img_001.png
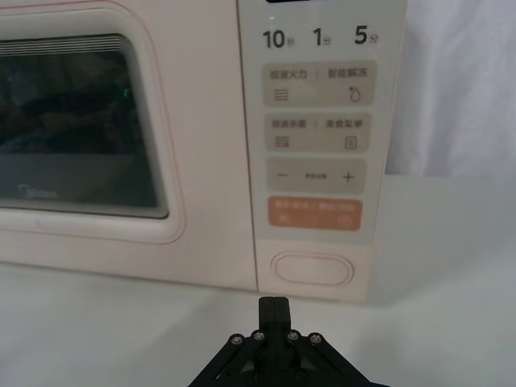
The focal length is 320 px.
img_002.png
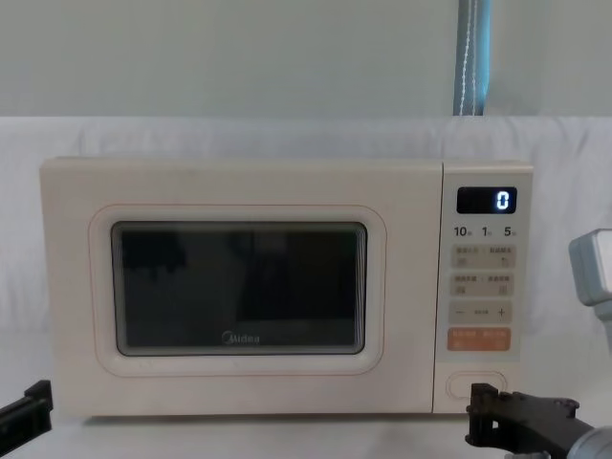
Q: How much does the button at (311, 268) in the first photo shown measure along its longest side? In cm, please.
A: 5.7
